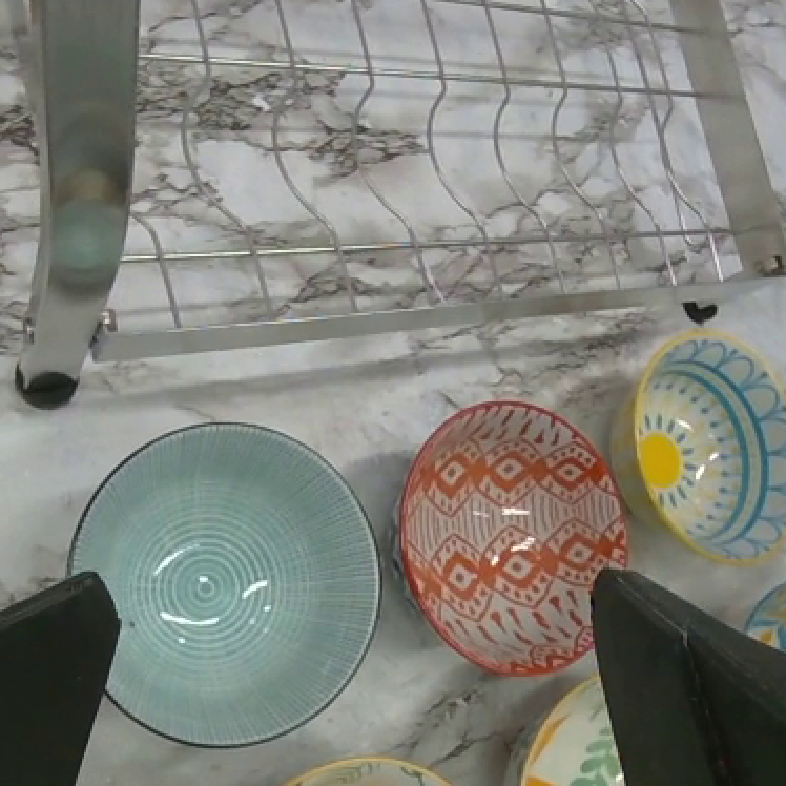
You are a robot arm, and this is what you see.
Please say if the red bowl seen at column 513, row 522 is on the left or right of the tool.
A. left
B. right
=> B
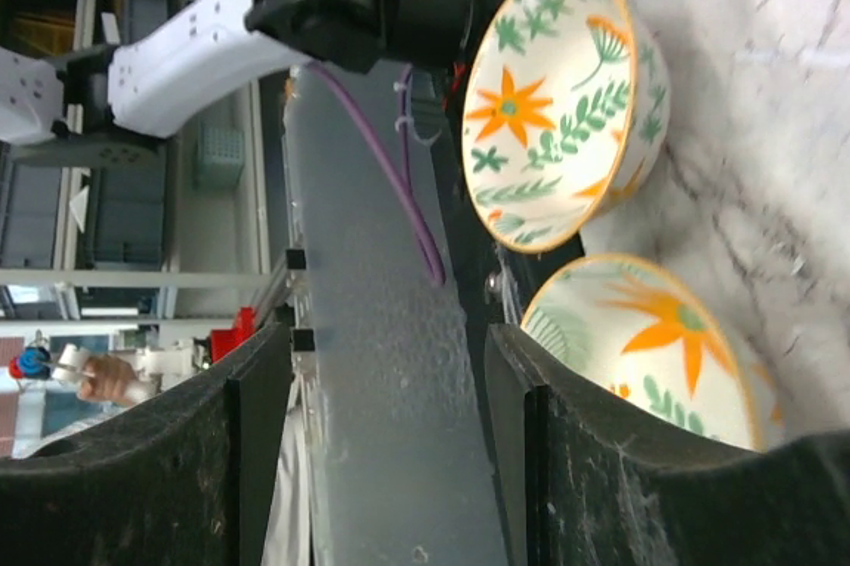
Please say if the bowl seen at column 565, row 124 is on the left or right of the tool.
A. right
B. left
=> A
